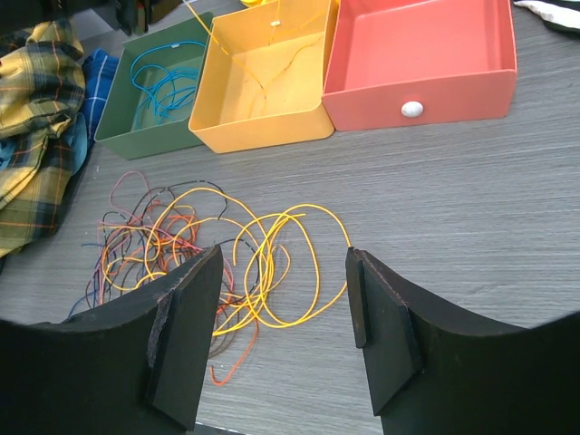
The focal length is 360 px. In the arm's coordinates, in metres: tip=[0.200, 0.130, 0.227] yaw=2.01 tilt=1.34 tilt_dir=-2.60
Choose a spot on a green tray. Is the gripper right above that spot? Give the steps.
Green tray: at (151, 136)
Spot straight below the gripper: (381, 329)
Offset right in the image ≈ -0.283 m
Offset up in the image ≈ 0.269 m
Image right, in the arm's axes = (cos(yaw), sin(yaw)) = (cos(2.01), sin(2.01)) = (-0.425, 0.905)
Image up, in the arm's axes = (-sin(yaw), cos(yaw)) = (-0.905, -0.425)
Move = offset right × image right + offset up × image up = -0.283 × (-0.425, 0.905) + 0.269 × (-0.905, -0.425) = (-0.123, -0.370) m
Goal = tip + move = (0.200, 0.130) + (-0.123, -0.370) = (0.077, -0.240) m
Distance to move = √((-0.123)² + (-0.370)²) = 0.390 m
Lined up (within 0.02 m)? 0.390 ≥ 0.02, so no
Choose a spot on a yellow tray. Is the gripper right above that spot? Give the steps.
Yellow tray: at (263, 122)
Spot straight below the gripper: (381, 329)
Offset right in the image ≈ -0.104 m
Offset up in the image ≈ 0.232 m
Image right, in the arm's axes = (cos(yaw), sin(yaw)) = (cos(2.01), sin(2.01)) = (-0.425, 0.905)
Image up, in the arm's axes = (-sin(yaw), cos(yaw)) = (-0.905, -0.425)
Move = offset right × image right + offset up × image up = -0.104 × (-0.425, 0.905) + 0.232 × (-0.905, -0.425) = (-0.166, -0.193) m
Goal = tip + move = (0.200, 0.130) + (-0.166, -0.193) = (0.034, -0.063) m
Distance to move = √((-0.166)² + (-0.193)²) = 0.255 m
Lined up (within 0.02 m)? 0.255 ≥ 0.02, so no
